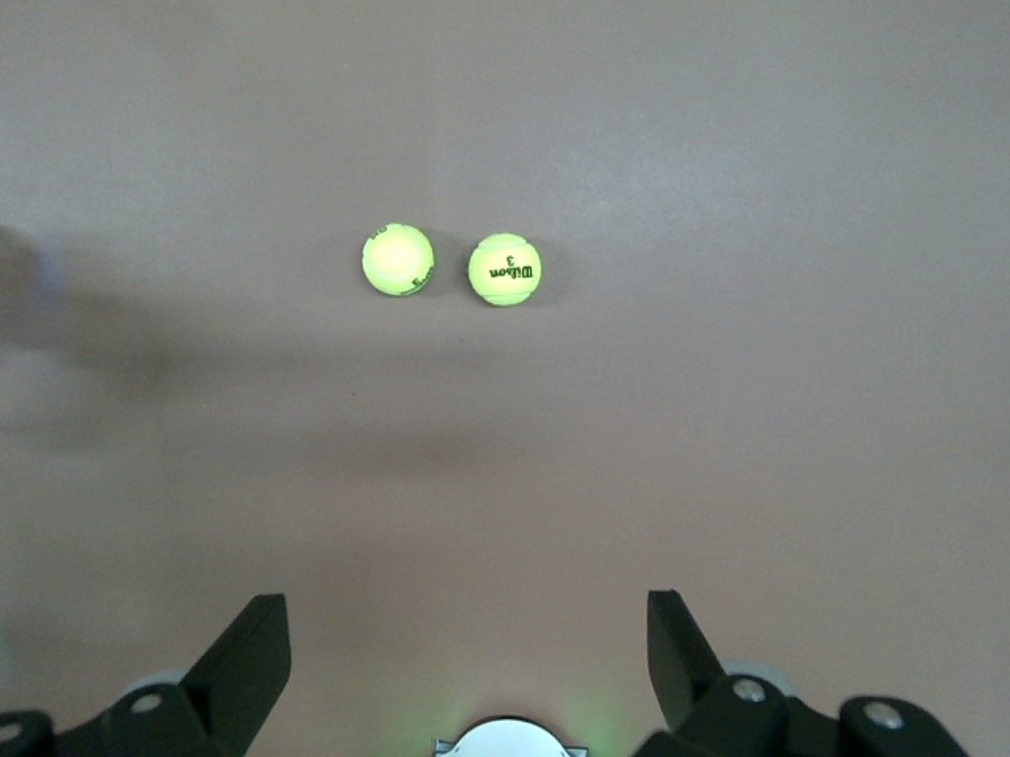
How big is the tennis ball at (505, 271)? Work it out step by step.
Physical span ≈ 6.5 cm
Endpoints: (505, 234), (505, 305)
Span in pixels = 305 - 234 = 71 px
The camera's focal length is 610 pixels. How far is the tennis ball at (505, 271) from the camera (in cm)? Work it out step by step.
Depth = focal length * physical span / span in pixels = 610 * 6.5 / 71 = 55.8 cm
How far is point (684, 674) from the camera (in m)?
0.117
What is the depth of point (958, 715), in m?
0.693
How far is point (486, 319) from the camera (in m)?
0.627
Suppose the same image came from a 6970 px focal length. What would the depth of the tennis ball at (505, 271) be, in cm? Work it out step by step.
Depth = focal length * physical span / span in pixels = 6970 * 6.5 / 71 = 638.1 cm
